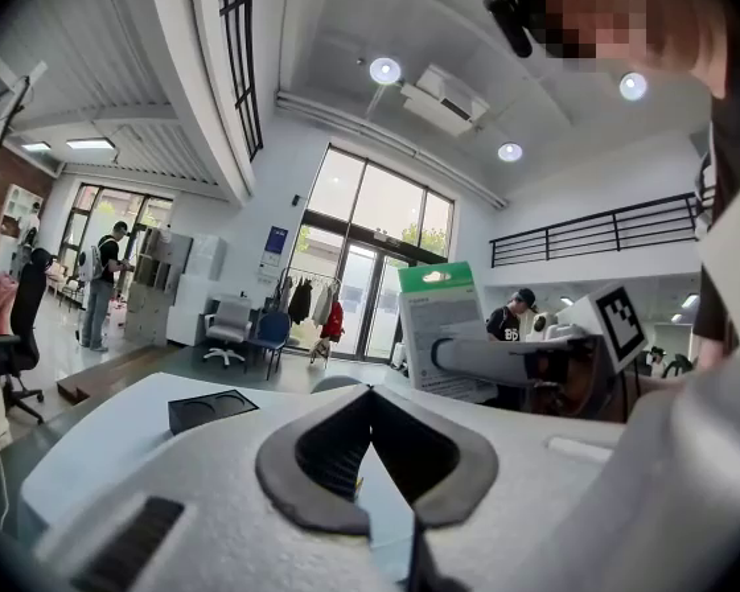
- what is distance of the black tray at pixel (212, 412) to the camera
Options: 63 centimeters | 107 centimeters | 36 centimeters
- 36 centimeters
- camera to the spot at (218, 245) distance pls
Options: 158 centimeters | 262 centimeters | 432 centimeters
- 262 centimeters
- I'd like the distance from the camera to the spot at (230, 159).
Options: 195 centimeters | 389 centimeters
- 195 centimeters
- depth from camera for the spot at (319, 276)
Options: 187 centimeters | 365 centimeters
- 365 centimeters
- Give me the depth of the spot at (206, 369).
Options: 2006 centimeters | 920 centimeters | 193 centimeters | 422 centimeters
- 193 centimeters
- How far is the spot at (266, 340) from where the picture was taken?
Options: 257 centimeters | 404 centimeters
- 257 centimeters
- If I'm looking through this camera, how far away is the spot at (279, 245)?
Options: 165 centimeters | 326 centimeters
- 326 centimeters
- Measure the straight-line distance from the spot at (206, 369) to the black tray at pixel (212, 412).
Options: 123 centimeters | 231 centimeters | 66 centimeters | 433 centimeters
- 231 centimeters
